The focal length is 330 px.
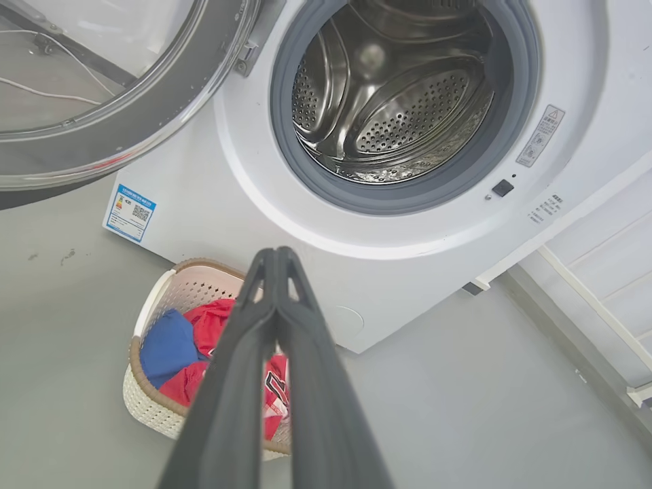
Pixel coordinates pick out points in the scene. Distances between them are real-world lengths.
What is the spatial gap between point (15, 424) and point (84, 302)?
0.191 metres

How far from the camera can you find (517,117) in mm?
450

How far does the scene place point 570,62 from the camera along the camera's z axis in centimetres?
40.6

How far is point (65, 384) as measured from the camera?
1.384 feet

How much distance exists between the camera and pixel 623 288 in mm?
1638

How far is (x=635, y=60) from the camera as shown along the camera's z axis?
1.276ft

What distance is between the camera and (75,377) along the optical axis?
0.434 metres

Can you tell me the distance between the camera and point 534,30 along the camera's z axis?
38.9 cm

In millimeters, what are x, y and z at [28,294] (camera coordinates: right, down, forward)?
(-459, 78, 459)

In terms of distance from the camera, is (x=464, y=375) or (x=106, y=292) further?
(x=464, y=375)

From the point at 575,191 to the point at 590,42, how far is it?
193 millimetres

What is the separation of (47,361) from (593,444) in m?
1.609

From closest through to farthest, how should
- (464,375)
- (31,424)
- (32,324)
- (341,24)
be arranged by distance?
(31,424), (32,324), (341,24), (464,375)

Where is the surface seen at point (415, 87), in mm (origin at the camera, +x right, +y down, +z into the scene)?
(200, -353, 759)

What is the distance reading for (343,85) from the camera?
2.554 ft

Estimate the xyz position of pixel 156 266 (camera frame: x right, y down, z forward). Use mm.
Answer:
(-334, 44, 623)

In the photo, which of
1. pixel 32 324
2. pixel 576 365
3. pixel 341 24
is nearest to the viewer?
pixel 32 324

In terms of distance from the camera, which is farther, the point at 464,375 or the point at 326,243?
the point at 464,375

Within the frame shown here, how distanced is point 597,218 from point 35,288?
2.131 metres

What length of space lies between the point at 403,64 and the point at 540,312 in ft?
4.728

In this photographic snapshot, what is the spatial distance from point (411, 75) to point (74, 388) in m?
0.862

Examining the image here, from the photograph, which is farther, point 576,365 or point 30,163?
point 576,365

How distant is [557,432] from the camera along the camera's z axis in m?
1.112
